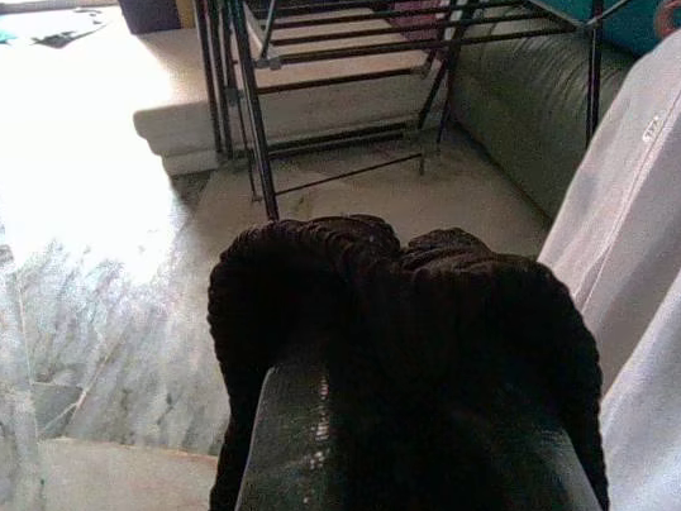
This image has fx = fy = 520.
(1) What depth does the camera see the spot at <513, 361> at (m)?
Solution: I'd estimate 0.069 metres.
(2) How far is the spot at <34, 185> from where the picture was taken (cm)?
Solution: Maybe 125.5 centimetres.
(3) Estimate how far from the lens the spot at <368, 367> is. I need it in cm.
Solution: Roughly 6.3 centimetres.
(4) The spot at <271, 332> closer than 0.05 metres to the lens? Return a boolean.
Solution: False
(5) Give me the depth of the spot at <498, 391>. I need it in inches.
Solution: 2.5 inches.
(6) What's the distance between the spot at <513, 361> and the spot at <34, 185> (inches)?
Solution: Estimated: 56.0 inches.
